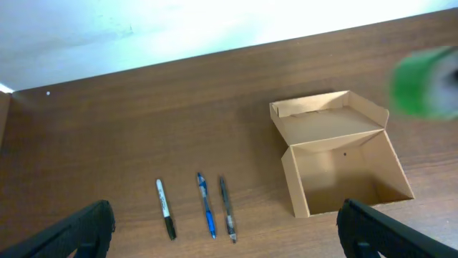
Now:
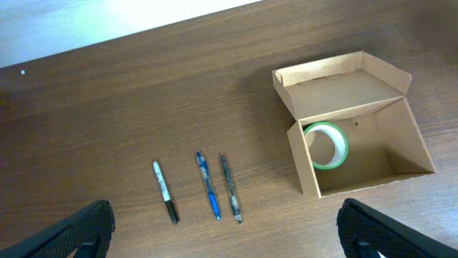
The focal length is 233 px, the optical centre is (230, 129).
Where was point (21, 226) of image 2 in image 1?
[24, 236]
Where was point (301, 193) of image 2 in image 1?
[293, 216]
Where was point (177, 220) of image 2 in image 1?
[174, 236]
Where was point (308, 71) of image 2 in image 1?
[301, 105]
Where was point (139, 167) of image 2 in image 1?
[143, 184]
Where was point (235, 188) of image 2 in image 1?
[232, 208]
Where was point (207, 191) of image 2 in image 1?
[205, 210]
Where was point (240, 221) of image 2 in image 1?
[234, 240]
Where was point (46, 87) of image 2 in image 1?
[66, 107]
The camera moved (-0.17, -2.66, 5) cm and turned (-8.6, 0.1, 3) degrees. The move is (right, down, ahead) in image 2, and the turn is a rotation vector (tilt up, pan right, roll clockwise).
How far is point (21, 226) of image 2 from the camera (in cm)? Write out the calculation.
Same point in image 1: (24, 236)
Lens distortion: small
Without the rotation = (24, 236) rotated by (8.6, -0.1, -3) degrees = (40, 206)
Shift in y = 206 − 226 = -20 px
Pixels from centre = 206 − 129 = 77 px
Depth = (focal length × move down − pixels from centre × move ahead) / shift = (233 × (-2.66) − 77 × 5) / (-20) = (-619.78 − 385) / (-20) = -1004.78 / (-20) = 50.2 cm
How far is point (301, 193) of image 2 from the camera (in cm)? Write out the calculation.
Same point in image 1: (293, 216)
Lens distortion: small
Without the rotation = (293, 216) rotated by (8.6, -0.1, -3) degrees = (293, 175)
Shift in y = 175 − 193 = -18 px
Pixels from centre = 175 − 129 = 46 px
Depth = (focal length × move down − pixels from centre × move ahead) / shift = (233 × (-2.66) − 46 × 5) / (-18) = (-619.78 − 230) / (-18) = -849.78 / (-18) = 47.2 cm
